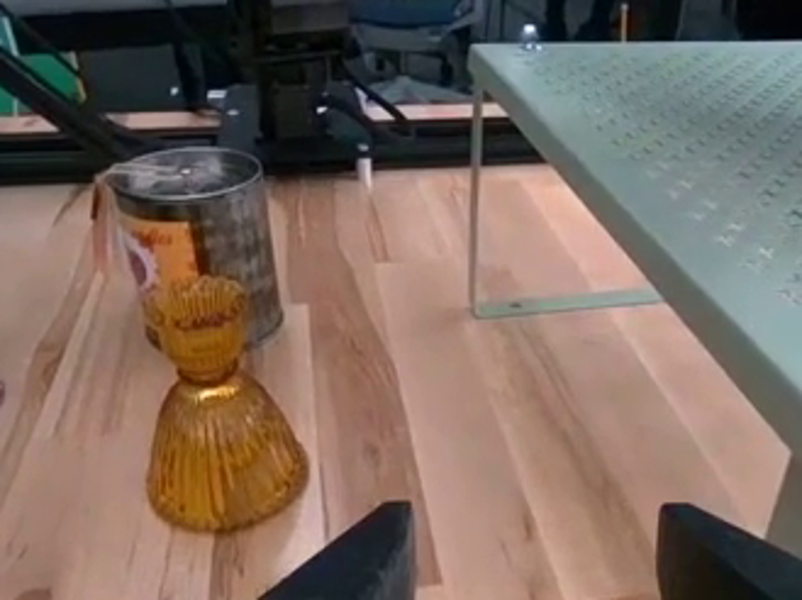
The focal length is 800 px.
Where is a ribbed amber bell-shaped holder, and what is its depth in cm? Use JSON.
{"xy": [230, 464], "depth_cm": 32.4}
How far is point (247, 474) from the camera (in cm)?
32.8
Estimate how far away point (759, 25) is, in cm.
240.8
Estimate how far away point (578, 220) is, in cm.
60.1
